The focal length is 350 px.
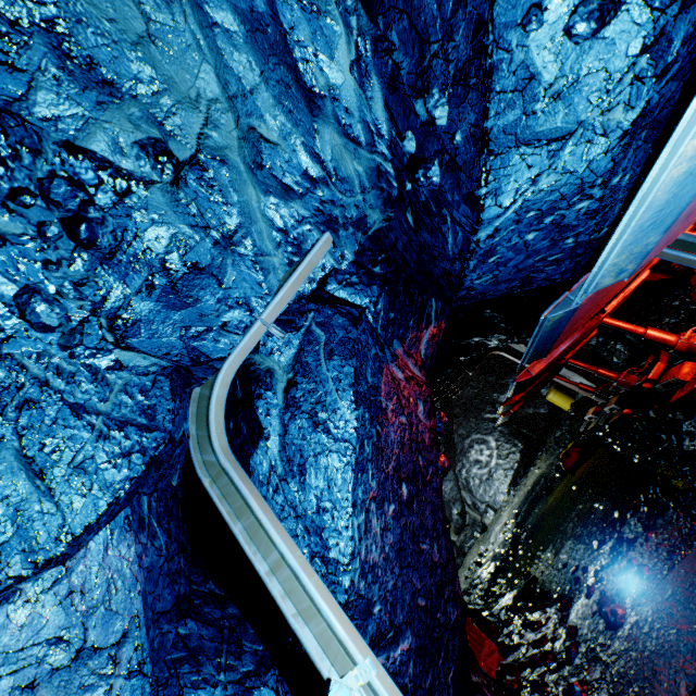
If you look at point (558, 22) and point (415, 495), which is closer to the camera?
point (558, 22)

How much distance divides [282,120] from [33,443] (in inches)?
76.5

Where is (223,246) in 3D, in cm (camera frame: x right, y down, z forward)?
(-73, -59, 203)

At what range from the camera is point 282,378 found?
2.43m

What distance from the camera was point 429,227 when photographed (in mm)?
2154

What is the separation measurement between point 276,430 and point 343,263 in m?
1.27

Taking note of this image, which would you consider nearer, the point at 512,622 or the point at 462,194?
the point at 462,194

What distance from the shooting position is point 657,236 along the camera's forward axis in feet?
7.00

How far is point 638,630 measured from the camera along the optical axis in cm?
349

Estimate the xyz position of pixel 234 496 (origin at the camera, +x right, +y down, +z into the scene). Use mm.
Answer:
(-660, 862, 2021)

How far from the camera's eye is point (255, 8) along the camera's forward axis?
4.84 ft

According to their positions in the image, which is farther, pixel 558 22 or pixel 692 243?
pixel 692 243

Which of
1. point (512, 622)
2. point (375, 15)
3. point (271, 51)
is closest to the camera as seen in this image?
point (375, 15)

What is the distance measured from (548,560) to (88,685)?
27.9ft

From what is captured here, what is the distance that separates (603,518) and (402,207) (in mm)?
7053

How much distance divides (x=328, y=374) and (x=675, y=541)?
14.7 feet

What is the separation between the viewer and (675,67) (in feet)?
4.34

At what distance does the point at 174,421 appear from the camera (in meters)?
2.04

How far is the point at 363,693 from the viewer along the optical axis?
1.53m

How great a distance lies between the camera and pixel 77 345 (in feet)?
5.47

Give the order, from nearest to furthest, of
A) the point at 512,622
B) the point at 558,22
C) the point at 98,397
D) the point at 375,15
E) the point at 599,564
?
the point at 558,22, the point at 375,15, the point at 98,397, the point at 599,564, the point at 512,622

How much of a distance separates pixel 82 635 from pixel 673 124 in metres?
3.44

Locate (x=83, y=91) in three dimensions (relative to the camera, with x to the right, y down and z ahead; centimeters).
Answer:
(-111, -107, 145)
